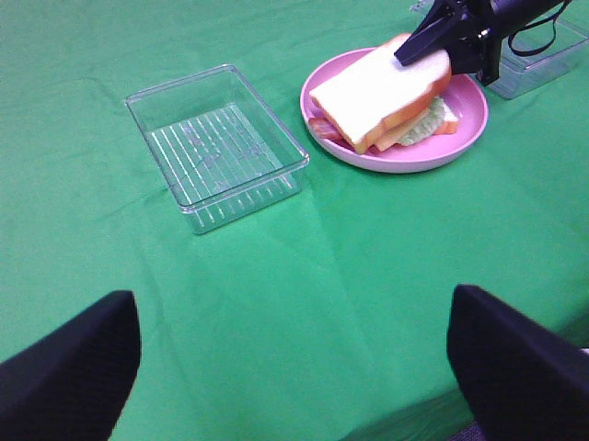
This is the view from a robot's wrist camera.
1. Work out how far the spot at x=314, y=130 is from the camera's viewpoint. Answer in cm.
roughly 49.0 centimeters
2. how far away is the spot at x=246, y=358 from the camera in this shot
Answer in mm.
roughly 360 millimeters
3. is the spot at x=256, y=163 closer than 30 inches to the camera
yes
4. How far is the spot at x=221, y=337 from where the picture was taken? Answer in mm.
roughly 371 millimeters
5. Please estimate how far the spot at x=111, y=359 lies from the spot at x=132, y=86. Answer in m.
roughly 0.557 meters
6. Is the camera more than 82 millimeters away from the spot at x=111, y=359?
yes
